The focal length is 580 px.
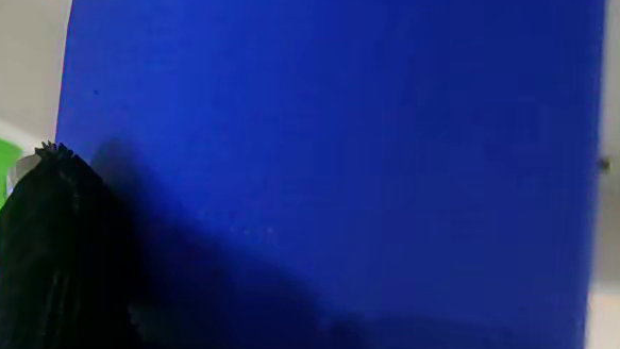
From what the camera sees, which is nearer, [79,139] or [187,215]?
[187,215]

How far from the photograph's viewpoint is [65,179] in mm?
94

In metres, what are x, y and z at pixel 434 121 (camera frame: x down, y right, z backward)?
(-0.006, 0.013, -0.069)

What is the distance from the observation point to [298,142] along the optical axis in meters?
0.081

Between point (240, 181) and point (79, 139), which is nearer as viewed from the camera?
point (240, 181)

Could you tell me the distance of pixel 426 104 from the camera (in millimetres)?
70

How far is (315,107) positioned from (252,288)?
1.02 inches

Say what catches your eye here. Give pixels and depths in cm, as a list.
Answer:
- scraper [331, 134]: 7.8 cm

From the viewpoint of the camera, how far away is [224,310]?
3.18 inches

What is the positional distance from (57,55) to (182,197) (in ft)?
0.329

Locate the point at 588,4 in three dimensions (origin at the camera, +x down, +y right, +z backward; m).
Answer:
(-0.016, 0.026, -0.062)

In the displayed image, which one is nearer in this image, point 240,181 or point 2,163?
point 240,181

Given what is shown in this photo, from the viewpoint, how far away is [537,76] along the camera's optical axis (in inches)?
2.49

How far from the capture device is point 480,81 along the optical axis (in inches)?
2.63

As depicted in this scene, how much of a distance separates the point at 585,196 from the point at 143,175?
0.071m

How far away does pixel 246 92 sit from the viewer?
90mm

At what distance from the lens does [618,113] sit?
18.9cm
